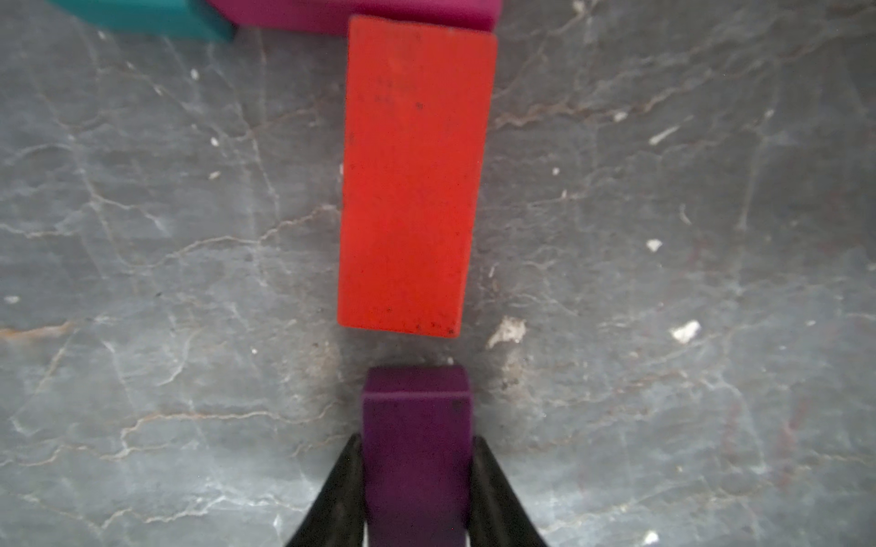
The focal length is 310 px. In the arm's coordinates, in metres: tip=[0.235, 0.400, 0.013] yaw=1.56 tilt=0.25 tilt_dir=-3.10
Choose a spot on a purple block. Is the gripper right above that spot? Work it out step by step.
Purple block: at (417, 449)
Spot straight below the gripper: (426, 449)
Gap right in the picture ≈ -0.003 m
Gap up in the picture ≈ 0.013 m
Picture right, in the arm's axes = (cos(yaw), sin(yaw)) = (cos(1.56), sin(1.56)) = (0.011, 1.000)
Picture up, in the arm's axes = (-sin(yaw), cos(yaw)) = (-1.000, 0.011)
Move = gap right × picture right + gap up × picture up = -0.003 × (0.011, 1.000) + 0.013 × (-1.000, 0.011) = (-0.013, -0.003) m
New position = tip + move = (0.235, 0.400) + (-0.013, -0.003) = (0.222, 0.397) m
Length of the move = √((-0.013)² + (-0.003)²) = 0.013 m
Lined up (within 0.02 m)? 0.013 < 0.02, so yes
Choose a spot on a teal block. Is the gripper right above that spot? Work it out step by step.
Teal block: at (142, 18)
Spot straight below the gripper: (426, 449)
Gap right in the picture ≈ -0.062 m
Gap up in the picture ≈ 0.104 m
Picture right, in the arm's axes = (cos(yaw), sin(yaw)) = (cos(1.56), sin(1.56)) = (0.011, 1.000)
Picture up, in the arm's axes = (-sin(yaw), cos(yaw)) = (-1.000, 0.011)
Move = gap right × picture right + gap up × picture up = -0.062 × (0.011, 1.000) + 0.104 × (-1.000, 0.011) = (-0.105, -0.061) m
New position = tip + move = (0.235, 0.400) + (-0.105, -0.061) = (0.130, 0.339) m
Length of the move = √((-0.105)² + (-0.061)²) = 0.121 m
Lined up (within 0.02 m)? 0.121 ≥ 0.02, so no
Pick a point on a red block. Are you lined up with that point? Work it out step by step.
Red block: at (411, 174)
Spot straight below the gripper: (426, 449)
Gap right in the picture ≈ -0.005 m
Gap up in the picture ≈ 0.075 m
Picture right, in the arm's axes = (cos(yaw), sin(yaw)) = (cos(1.56), sin(1.56)) = (0.011, 1.000)
Picture up, in the arm's axes = (-sin(yaw), cos(yaw)) = (-1.000, 0.011)
Move = gap right × picture right + gap up × picture up = -0.005 × (0.011, 1.000) + 0.075 × (-1.000, 0.011) = (-0.075, -0.004) m
New position = tip + move = (0.235, 0.400) + (-0.075, -0.004) = (0.160, 0.396) m
Length of the move = √((-0.075)² + (-0.004)²) = 0.075 m
Lined up (within 0.02 m)? 0.075 ≥ 0.02, so no
